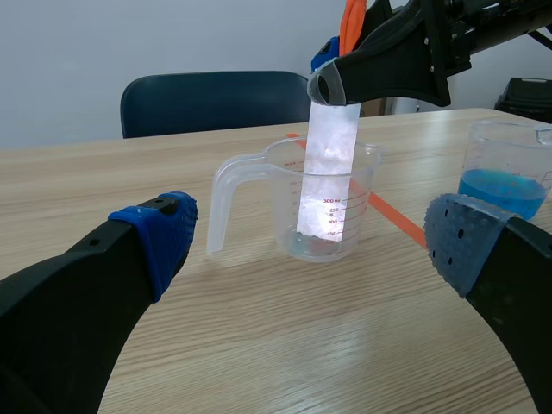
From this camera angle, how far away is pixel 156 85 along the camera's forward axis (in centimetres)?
63.6

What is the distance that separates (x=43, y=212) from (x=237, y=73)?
462mm

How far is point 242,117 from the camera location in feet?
2.303

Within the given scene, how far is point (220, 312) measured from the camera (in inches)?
9.39

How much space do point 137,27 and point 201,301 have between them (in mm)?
834

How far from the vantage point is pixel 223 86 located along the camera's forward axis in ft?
2.224

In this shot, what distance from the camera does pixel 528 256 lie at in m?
0.078

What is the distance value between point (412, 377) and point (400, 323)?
4.2cm

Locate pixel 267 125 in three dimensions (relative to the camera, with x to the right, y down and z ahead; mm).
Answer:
(-24, -186, 719)

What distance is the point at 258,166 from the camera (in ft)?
0.814

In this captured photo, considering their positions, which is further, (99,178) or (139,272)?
(99,178)

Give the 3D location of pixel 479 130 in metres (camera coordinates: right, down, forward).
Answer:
(0.214, -0.088, 0.360)

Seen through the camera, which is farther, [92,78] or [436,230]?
[92,78]

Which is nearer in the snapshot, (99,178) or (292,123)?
(99,178)

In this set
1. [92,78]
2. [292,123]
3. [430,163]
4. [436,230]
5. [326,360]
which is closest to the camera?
[436,230]

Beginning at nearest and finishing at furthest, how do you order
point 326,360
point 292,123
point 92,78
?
1. point 326,360
2. point 292,123
3. point 92,78

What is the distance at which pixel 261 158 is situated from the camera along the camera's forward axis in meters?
0.250

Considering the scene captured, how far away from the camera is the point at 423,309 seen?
24.3 centimetres

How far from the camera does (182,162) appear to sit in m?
0.491

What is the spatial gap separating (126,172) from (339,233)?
1.072 feet

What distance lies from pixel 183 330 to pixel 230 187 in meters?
0.106

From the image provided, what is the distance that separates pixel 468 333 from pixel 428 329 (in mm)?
27

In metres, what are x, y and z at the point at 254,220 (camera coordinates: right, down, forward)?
(-0.026, 0.007, 0.350)
